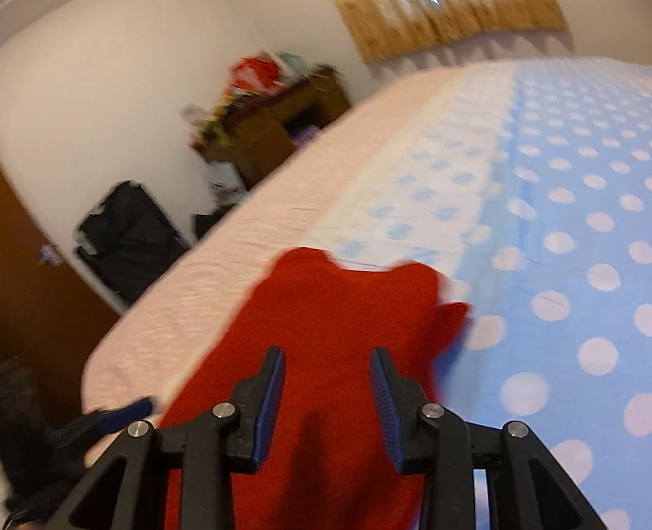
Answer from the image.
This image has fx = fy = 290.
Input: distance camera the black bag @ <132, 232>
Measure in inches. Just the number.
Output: 58.2
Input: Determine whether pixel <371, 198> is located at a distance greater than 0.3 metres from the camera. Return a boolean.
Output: true
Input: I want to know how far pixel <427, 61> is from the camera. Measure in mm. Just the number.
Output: 1590
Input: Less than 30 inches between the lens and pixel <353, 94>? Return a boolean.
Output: false
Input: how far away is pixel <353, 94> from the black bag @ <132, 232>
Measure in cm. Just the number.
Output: 194.4
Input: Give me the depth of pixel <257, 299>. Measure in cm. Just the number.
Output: 26.5
